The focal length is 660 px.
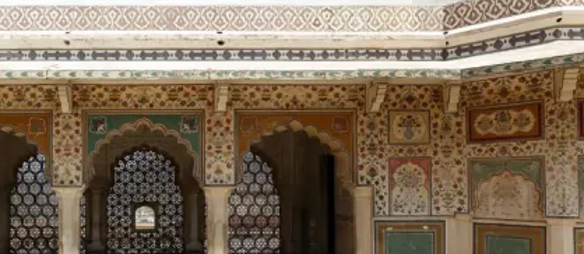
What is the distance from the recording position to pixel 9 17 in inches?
364

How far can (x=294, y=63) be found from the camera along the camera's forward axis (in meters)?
9.99

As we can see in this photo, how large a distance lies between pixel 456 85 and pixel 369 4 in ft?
5.97

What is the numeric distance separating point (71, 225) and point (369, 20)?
5417mm

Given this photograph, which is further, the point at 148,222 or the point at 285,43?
the point at 148,222

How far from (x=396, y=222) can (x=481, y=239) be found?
1129mm

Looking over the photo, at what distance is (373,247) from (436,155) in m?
1.61

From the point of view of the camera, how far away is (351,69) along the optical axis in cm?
917

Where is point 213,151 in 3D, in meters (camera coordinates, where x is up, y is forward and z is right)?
(-0.36, 9.71, -1.16)

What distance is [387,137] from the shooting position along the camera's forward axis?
1018 centimetres

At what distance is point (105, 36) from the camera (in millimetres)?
9499

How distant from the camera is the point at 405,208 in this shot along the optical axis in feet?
33.7

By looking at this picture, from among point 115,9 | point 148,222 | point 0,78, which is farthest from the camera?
point 148,222

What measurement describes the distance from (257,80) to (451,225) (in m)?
3.62

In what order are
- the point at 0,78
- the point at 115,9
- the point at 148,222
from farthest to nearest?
the point at 148,222, the point at 115,9, the point at 0,78

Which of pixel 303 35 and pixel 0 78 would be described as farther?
pixel 303 35

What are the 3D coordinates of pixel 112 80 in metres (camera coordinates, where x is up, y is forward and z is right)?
(0.63, 8.73, -2.42)

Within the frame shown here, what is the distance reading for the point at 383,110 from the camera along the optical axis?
10.1 meters

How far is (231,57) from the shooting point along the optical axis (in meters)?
9.92

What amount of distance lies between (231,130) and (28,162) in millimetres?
6373

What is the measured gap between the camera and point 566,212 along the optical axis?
9.42 metres

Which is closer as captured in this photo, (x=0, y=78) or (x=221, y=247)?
(x=0, y=78)

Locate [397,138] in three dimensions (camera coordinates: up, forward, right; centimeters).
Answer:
(-16, 1020, 146)
